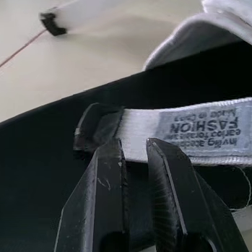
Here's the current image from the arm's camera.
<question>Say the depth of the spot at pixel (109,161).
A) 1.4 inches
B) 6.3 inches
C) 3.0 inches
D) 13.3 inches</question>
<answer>C</answer>
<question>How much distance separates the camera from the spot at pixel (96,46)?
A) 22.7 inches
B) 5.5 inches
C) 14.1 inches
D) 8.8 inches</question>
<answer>D</answer>
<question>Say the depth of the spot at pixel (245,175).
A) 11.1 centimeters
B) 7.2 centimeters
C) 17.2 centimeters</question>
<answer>A</answer>
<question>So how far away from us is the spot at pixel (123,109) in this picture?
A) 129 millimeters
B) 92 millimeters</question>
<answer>A</answer>
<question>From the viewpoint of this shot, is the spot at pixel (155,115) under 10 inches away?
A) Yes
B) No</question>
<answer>A</answer>
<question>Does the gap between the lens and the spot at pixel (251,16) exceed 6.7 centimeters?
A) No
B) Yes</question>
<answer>B</answer>
